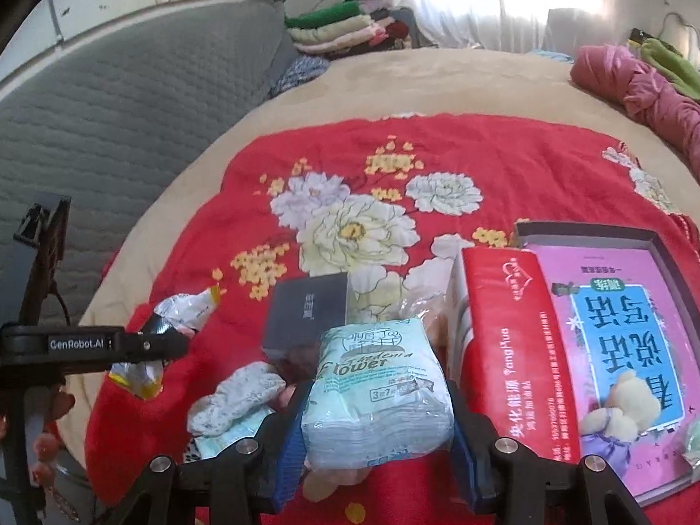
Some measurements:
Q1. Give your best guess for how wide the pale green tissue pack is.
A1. 4.9 centimeters.

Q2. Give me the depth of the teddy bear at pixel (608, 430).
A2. 17.2 centimeters.

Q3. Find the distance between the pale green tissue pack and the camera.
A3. 9.7 centimeters.

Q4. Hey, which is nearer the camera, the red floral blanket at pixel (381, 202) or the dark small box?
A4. The dark small box.

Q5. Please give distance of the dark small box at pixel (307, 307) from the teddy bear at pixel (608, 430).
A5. 26.8 centimeters.

